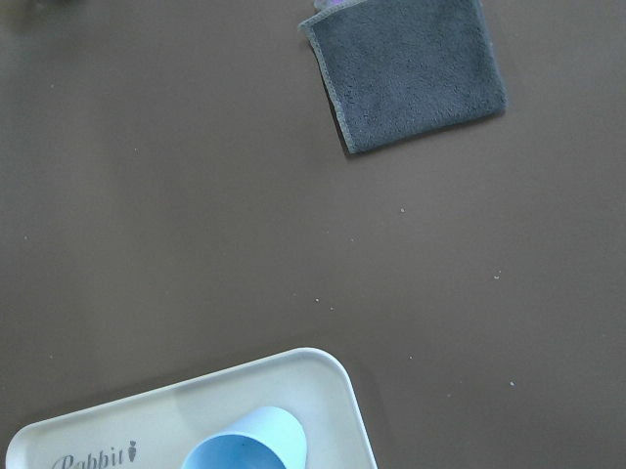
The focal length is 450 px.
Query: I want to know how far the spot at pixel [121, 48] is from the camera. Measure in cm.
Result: 40.0 cm
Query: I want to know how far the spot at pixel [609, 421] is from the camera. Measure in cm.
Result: 31.4 cm
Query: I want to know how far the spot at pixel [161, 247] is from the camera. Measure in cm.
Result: 38.3 cm
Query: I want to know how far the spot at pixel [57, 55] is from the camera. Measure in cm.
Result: 41.2 cm
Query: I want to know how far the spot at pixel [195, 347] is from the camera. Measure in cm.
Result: 37.3 cm
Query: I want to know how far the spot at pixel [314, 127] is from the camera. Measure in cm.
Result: 36.4 cm
